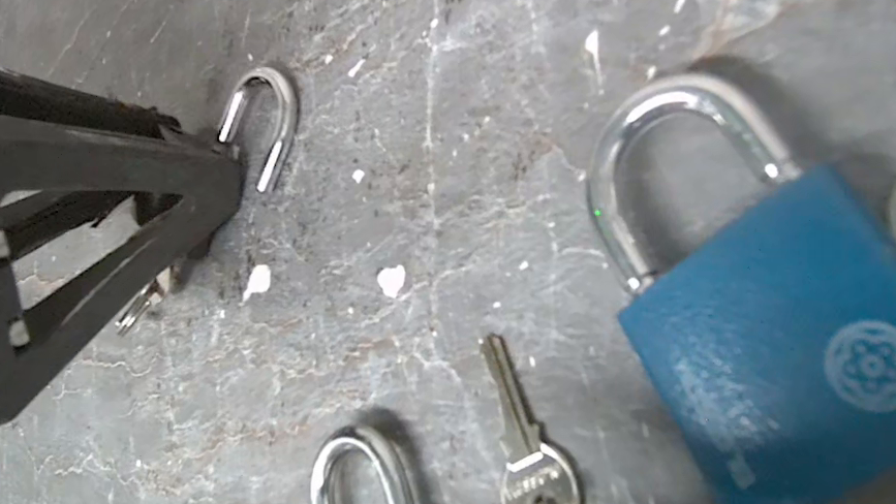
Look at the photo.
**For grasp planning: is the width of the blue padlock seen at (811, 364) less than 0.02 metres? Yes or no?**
No

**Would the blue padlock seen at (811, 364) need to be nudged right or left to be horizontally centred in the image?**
left

